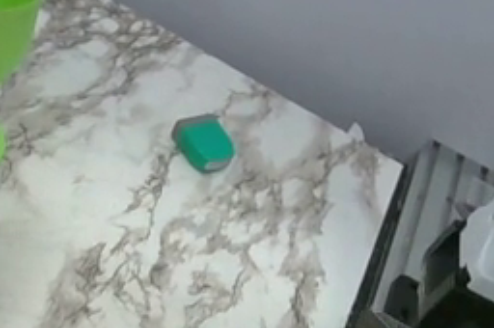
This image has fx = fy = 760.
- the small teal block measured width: 47mm
